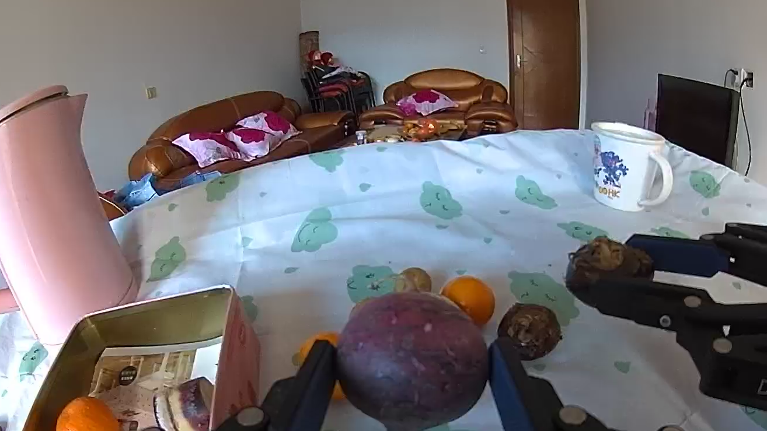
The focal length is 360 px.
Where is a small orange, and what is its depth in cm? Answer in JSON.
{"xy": [471, 293], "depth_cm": 22.0}
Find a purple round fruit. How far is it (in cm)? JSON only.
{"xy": [413, 361], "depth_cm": 9.6}
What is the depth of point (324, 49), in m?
3.907
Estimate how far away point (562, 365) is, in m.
0.193
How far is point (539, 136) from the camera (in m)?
0.467
